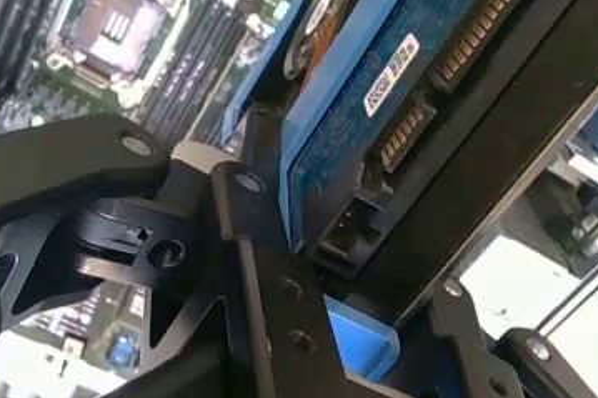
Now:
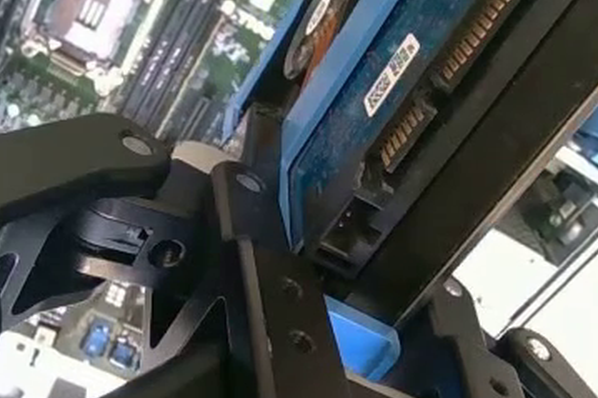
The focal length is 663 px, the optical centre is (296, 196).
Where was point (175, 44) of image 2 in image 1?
[199, 57]
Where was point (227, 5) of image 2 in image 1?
[252, 19]
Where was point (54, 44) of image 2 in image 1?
[79, 57]
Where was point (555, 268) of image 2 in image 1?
[578, 281]
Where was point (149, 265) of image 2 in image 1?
on the gripper
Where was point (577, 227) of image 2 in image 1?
out of view
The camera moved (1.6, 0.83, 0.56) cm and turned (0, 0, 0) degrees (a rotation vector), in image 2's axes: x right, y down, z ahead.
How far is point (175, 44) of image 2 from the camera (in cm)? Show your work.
In image 1: (199, 57)
Lens distortion: small
Corrected for the turn = (199, 57) rotated by (0, 0, 0) degrees = (199, 57)
Disparity in x = 199 - 175 = 24 px
Pixels from centre = 199 - 296 = -97 px
Depth = (focal length * move right - pixels from centre * move ahead) / disparity = (663 * 1.6 - (-97) * 0.56) / 24 = (1060.8 - (-54.32)) / 24 = 1115.12 / 24 = 46.5 cm
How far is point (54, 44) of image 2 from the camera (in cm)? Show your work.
In image 1: (79, 57)
Lens distortion: small
Corrected for the turn = (79, 57) rotated by (0, 0, 0) degrees = (79, 57)
Disparity in x = 79 - 54 = 25 px
Pixels from centre = 79 - 296 = -217 px
Depth = (focal length * move right - pixels from centre * move ahead) / disparity = (663 * 1.6 - (-217) * 0.56) / 25 = (1060.8 - (-121.52)) / 25 = 1182.32 / 25 = 47.3 cm
